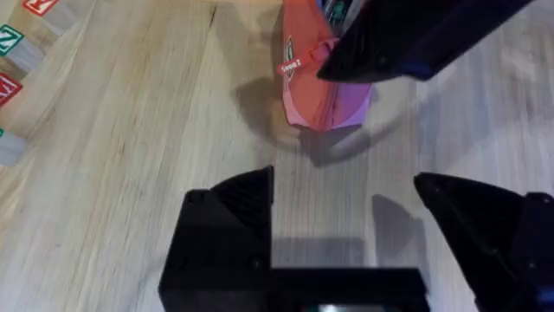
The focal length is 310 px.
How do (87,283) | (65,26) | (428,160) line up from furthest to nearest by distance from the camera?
(65,26)
(428,160)
(87,283)

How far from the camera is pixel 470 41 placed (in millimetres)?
124

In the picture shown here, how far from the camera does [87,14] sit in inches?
14.26

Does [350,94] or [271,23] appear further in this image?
[271,23]

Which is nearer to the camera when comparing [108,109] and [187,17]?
[108,109]

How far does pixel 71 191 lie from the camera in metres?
0.29

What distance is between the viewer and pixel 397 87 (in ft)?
1.08

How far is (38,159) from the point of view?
30.6cm

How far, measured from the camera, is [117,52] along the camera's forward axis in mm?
345

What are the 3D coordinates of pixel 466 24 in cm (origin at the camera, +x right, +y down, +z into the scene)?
(7.1, -5.0, 11.7)

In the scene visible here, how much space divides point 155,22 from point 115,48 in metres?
0.05

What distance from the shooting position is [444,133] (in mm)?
311

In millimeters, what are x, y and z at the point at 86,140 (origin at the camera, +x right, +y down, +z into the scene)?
(-186, -18, 311)

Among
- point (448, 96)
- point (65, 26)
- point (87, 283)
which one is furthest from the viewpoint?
point (65, 26)

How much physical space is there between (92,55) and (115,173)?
0.14m

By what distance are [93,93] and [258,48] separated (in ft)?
0.59

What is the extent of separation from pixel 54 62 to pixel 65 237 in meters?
0.19

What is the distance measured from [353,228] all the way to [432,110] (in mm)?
147

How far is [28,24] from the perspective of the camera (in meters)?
0.36

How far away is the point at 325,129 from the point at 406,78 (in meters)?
0.12

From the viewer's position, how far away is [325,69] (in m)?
0.20

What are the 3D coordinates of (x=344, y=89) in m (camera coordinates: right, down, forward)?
(0.058, -0.058, 0.261)

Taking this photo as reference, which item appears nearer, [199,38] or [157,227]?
[157,227]
